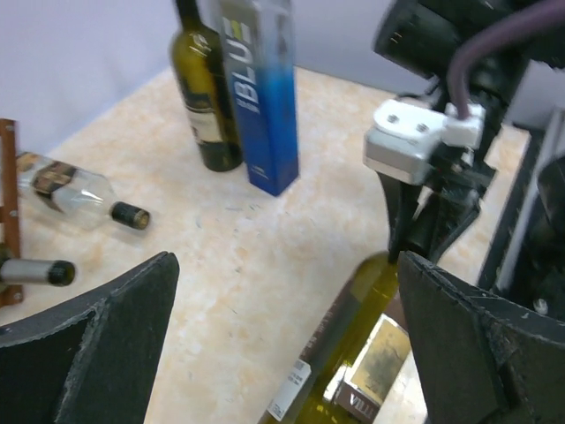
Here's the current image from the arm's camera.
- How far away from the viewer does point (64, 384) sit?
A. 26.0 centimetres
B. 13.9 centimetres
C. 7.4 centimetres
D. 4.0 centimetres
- C. 7.4 centimetres
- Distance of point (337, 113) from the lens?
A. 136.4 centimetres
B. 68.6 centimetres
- B. 68.6 centimetres
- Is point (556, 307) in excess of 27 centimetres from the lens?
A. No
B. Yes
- B. Yes
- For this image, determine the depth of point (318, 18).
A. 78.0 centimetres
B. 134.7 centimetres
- A. 78.0 centimetres
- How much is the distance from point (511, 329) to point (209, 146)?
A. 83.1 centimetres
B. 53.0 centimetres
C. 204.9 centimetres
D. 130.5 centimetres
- B. 53.0 centimetres
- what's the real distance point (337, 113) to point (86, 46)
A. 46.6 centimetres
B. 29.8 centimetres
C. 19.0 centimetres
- A. 46.6 centimetres
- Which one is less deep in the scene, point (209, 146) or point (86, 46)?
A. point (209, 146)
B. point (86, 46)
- A. point (209, 146)
